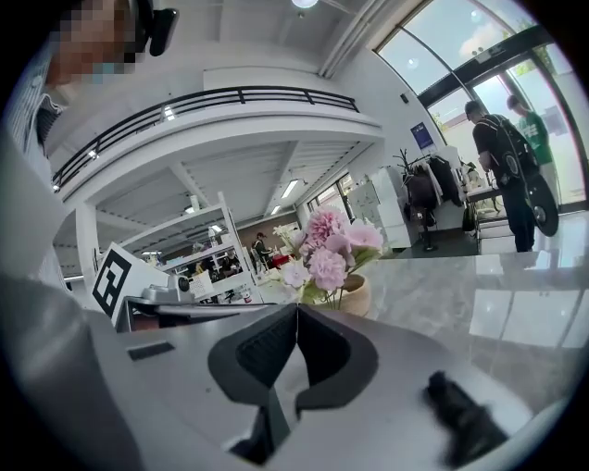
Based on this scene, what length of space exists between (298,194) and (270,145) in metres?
2.06

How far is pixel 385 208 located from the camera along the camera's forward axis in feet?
8.58

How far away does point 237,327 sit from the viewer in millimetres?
61

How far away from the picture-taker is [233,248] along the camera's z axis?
1.46 meters

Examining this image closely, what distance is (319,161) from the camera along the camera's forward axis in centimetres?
348.5

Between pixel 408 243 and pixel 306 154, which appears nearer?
pixel 408 243

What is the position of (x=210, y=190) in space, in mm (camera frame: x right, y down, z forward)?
(-1935, -1044, 2875)

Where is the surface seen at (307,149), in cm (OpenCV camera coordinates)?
(28.9, -189.3, 277.7)

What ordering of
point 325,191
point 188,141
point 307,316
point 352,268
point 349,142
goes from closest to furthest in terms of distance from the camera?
point 307,316 → point 352,268 → point 188,141 → point 349,142 → point 325,191

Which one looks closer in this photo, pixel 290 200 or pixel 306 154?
pixel 306 154

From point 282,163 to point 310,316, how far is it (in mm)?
3211

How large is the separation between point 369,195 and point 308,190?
1.90 metres

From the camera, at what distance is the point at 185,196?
103.13 inches

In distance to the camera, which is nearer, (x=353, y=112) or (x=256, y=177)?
(x=353, y=112)

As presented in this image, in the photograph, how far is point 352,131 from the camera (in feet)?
6.84

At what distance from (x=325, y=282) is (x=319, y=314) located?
2.22 inches

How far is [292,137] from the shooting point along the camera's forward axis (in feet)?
6.11

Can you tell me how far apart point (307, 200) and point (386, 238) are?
2.47m

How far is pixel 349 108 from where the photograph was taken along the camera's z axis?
2.47m

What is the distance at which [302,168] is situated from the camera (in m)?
3.50

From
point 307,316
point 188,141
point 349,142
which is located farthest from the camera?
point 349,142

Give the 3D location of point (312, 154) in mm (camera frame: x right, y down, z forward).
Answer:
(424, -1922, 3046)

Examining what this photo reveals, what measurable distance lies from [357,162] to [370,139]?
2.770 feet
